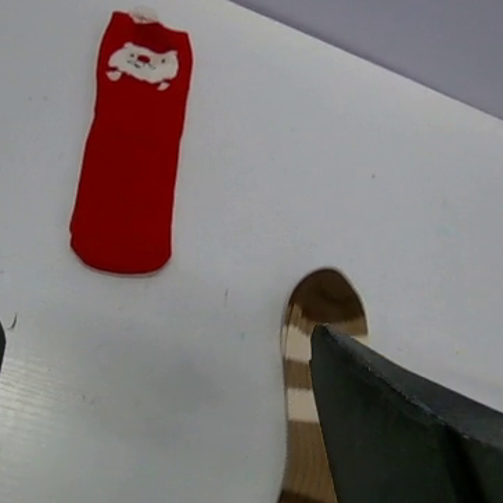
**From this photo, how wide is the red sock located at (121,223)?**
Approximately 7.7 centimeters.

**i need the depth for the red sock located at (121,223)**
43.0 centimeters from the camera.

